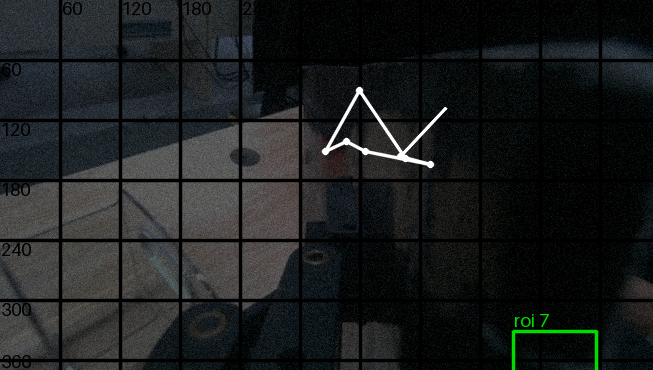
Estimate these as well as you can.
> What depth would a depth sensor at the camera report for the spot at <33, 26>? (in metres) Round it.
Approx. 1.1 meters
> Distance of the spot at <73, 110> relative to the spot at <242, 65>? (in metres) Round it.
Approx. 0.9 meters
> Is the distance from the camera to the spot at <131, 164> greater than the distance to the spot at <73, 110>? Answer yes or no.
No
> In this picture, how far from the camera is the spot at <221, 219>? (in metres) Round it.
Approx. 0.4 meters
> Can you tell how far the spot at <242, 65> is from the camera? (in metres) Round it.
Approx. 1.9 meters
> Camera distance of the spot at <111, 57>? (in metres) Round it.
Approx. 1.9 meters
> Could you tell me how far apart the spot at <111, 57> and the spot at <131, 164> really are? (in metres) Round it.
Approx. 1.8 meters
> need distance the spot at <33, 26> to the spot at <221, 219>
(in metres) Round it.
Approx. 1.3 meters
